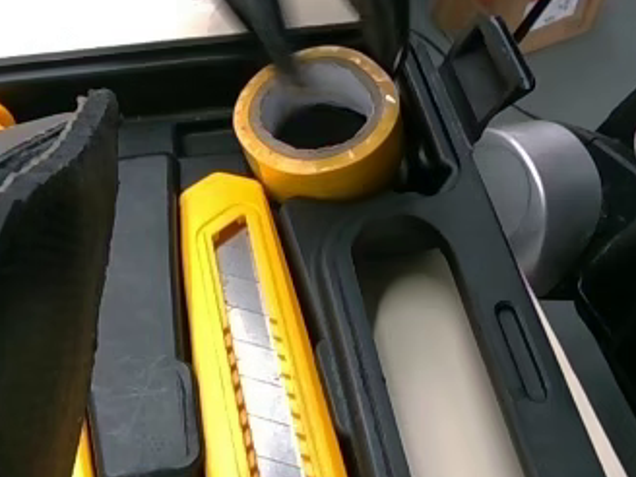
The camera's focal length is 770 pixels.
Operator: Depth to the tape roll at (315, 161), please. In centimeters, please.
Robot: 21 cm.
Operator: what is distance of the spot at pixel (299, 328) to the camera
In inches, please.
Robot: Approximately 8 in.
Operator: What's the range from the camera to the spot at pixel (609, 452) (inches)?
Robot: Depth: 8 in.
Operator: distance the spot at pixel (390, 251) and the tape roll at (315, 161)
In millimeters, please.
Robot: Around 34 mm.
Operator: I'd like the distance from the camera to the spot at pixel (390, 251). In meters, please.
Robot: Maybe 0.22 m.
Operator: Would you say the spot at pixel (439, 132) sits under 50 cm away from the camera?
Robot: Yes.
